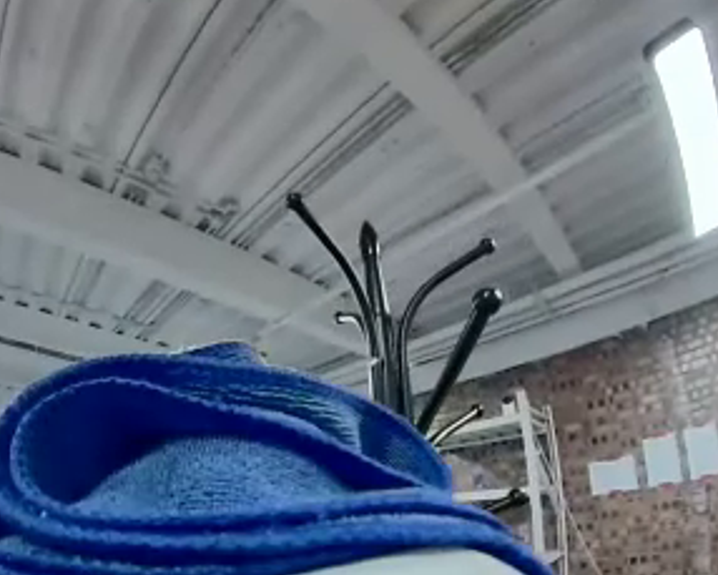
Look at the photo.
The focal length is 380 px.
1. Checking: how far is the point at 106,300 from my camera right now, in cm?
Approximately 247.8 cm
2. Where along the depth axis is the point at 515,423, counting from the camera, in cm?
Approximately 213.4 cm
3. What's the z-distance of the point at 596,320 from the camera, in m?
Approximately 2.507 m
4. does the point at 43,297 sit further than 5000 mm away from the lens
No
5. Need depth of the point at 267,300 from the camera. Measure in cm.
Approximately 226.1 cm
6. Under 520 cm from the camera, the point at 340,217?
Yes
